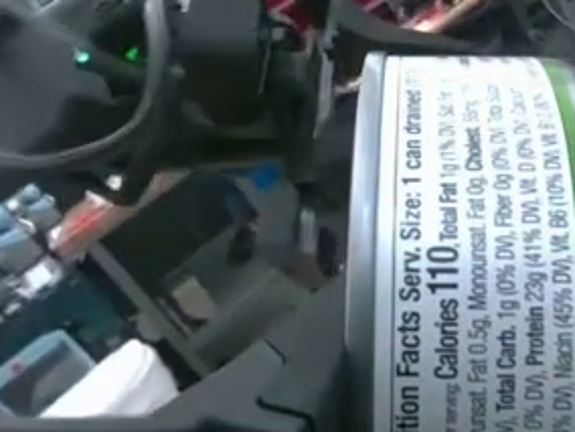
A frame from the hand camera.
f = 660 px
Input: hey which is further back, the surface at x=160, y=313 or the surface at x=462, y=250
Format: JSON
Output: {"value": "surface at x=160, y=313"}
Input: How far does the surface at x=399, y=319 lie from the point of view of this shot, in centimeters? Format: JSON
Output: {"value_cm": 7.1}
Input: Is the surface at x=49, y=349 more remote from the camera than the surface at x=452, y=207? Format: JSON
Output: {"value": true}
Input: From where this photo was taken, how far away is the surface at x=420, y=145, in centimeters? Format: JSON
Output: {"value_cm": 7.9}
